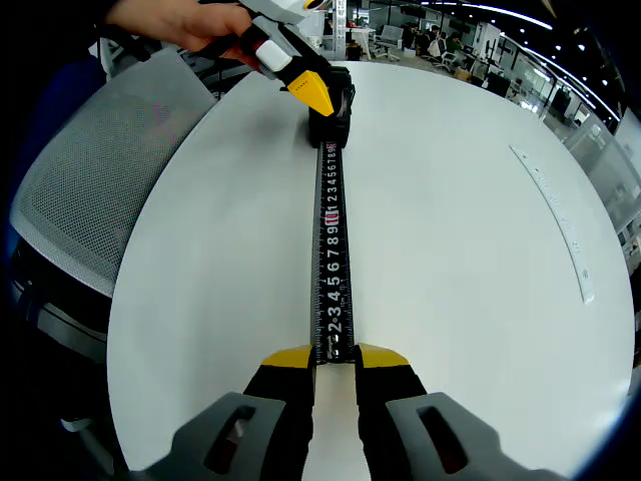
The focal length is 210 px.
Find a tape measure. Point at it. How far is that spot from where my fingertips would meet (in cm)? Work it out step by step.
Where the fingertips would meet: at (335, 342), depth: about 12.5 cm
Tape measure: at (333, 323), depth: about 11.7 cm
Ahead = object depth - fingertip depth = 11.7 - 12.5 = -0.8 cm
Right of the fingertips: about -0.2 cm
Down from the fingertips: about -1.7 cm
Total distance = sqrt(ahead^2 + right^2 + down^2) = sqrt((-0.8)^2 + (-0.2)^2 + (-1.7)^2) = 1.9 cm
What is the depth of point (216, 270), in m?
0.15
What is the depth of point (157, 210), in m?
0.19
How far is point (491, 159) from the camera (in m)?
0.22
